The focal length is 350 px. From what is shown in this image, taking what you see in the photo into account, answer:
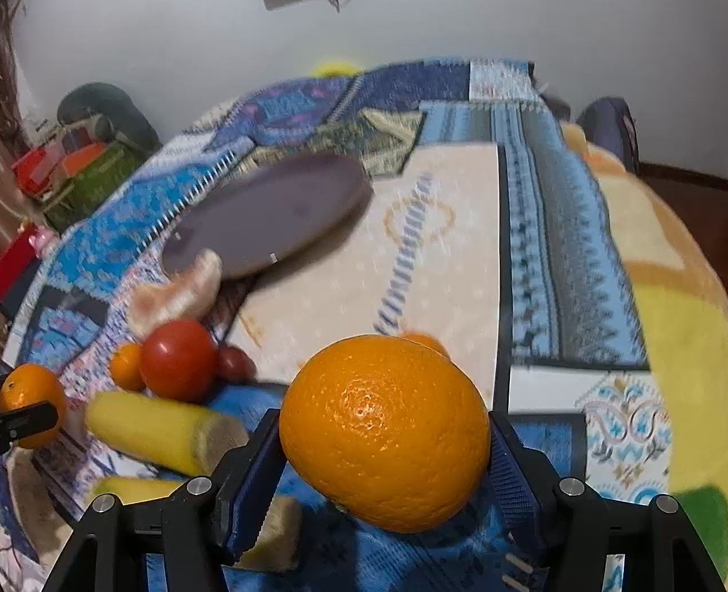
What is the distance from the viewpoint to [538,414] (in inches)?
5.45

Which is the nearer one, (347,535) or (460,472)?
(460,472)

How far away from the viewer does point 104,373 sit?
21.1cm

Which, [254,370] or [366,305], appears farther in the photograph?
[366,305]

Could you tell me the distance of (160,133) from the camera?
52.73 inches

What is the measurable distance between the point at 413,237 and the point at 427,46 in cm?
120.9

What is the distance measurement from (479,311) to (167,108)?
1676 mm

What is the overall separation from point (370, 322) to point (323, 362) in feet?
0.334

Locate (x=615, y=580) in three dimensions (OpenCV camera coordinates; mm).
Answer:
(102, 113, 78)

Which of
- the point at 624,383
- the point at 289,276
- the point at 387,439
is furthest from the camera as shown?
the point at 289,276

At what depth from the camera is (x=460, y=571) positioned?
104 millimetres

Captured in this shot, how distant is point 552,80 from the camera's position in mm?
1036

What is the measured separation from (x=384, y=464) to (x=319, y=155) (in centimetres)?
32.0

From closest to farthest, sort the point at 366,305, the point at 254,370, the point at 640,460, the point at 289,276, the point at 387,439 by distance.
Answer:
the point at 387,439
the point at 640,460
the point at 254,370
the point at 366,305
the point at 289,276

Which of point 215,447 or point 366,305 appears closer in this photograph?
point 215,447

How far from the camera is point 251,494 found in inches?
2.86

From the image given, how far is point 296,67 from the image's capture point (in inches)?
45.06

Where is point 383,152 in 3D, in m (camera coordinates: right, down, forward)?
(0.019, -0.158, 0.362)

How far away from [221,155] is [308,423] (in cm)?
48.3

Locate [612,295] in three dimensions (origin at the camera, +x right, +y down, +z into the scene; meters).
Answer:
(0.148, -0.004, 0.172)

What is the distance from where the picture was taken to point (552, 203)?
23.4 cm

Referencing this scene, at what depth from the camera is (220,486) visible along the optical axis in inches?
2.77

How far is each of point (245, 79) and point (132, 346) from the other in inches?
54.62
